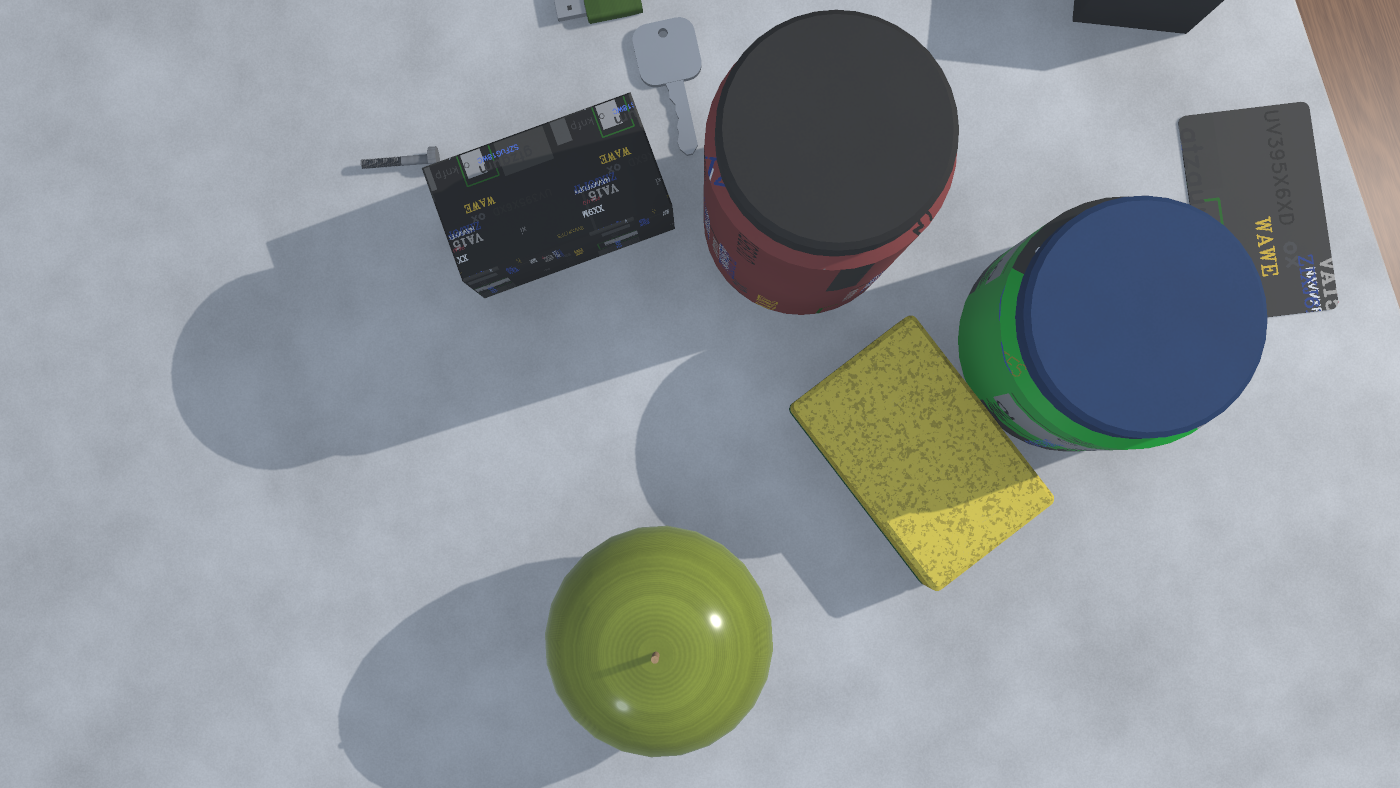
Estimate how far from the lens the jar @ (x=1114, y=327) is. [millimetres] Just the number.
=> 423
Along the viewing direction, how far away is the bolt @ (x=403, y=160), in millimetres? Just the number.
=> 518
Work out whether the point at (x=788, y=61) or the box @ (x=550, y=197) is the more distant one.
=> box @ (x=550, y=197)
Is the point at (x=1232, y=169) farther from the camera than the point at (x=741, y=697), or is it the other way around?
=> point at (x=1232, y=169)
